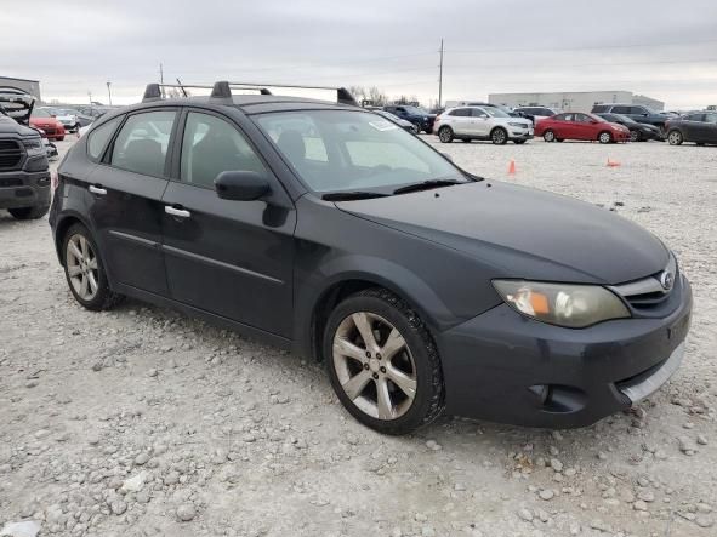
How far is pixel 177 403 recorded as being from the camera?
11.3 feet

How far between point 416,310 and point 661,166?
605 inches

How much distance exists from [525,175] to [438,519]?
12.3m

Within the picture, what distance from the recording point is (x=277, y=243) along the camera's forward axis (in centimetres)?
330

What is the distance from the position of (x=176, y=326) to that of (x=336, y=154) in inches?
69.9

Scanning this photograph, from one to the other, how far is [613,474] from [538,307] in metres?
0.88

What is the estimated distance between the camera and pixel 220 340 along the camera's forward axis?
14.1 feet

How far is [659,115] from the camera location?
3104cm

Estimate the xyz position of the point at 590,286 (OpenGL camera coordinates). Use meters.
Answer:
(0.97, -0.08, -2.64)

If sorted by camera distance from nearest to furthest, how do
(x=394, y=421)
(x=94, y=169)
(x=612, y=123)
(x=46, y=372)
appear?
(x=394, y=421) → (x=46, y=372) → (x=94, y=169) → (x=612, y=123)

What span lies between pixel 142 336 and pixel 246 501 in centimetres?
206

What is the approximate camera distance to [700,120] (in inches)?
972

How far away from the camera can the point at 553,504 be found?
2.62 metres

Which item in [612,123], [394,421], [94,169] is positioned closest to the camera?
[394,421]

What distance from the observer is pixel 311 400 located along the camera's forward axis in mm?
3476

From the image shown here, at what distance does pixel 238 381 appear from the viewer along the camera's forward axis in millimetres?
3713

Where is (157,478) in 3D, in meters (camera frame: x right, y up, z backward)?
(-0.89, -0.93, -2.79)

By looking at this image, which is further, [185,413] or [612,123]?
[612,123]

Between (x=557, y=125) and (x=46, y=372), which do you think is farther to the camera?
(x=557, y=125)

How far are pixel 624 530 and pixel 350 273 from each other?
61.4 inches

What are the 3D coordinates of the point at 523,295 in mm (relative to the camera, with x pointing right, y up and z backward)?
(686, -111, -2628)

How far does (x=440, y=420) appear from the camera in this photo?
3245mm

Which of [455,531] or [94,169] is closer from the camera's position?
[455,531]
